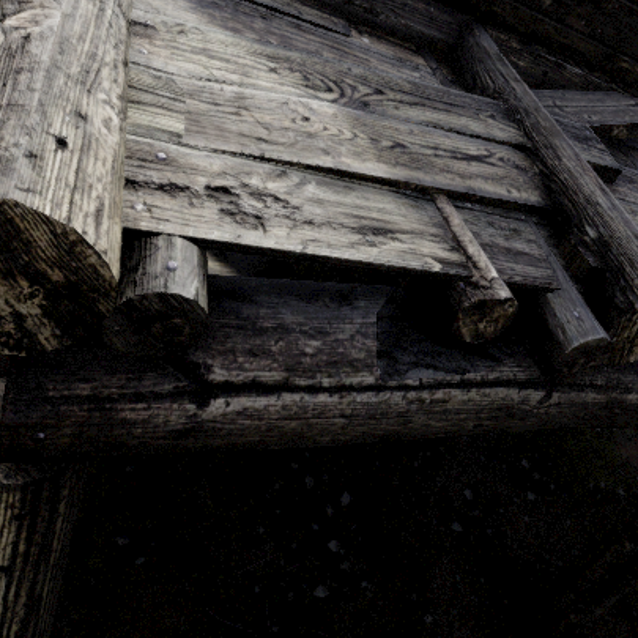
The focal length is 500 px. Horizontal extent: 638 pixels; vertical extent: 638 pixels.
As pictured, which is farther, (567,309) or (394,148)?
(394,148)

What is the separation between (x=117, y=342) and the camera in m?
1.39

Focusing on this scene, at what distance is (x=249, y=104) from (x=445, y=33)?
1.88 m

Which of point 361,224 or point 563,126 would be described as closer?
point 361,224

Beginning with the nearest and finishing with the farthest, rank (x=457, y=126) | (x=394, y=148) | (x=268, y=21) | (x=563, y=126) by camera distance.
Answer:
1. (x=394, y=148)
2. (x=457, y=126)
3. (x=268, y=21)
4. (x=563, y=126)

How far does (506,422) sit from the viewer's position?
2026 mm

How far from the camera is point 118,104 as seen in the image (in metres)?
1.58

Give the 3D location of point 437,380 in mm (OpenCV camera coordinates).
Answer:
(438, 223, 1805)

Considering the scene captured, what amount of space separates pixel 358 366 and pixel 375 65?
5.88 ft

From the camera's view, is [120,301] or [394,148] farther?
[394,148]

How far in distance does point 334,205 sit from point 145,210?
62 cm

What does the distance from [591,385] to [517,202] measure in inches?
34.5

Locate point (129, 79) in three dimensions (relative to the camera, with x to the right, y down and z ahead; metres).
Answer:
(-0.63, -0.82, 1.79)

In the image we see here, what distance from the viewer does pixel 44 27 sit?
1.51 metres

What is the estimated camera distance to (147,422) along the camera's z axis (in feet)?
4.98

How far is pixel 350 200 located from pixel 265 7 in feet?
4.70

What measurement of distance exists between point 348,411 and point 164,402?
1.89 feet

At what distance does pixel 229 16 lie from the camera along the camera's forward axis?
2368 mm

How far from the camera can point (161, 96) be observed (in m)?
1.80

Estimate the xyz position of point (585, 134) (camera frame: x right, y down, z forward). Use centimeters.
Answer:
(157, -108, 276)

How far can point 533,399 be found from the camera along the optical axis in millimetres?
1993

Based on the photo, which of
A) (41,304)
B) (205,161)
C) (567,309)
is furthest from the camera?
(567,309)

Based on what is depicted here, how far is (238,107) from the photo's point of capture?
189cm
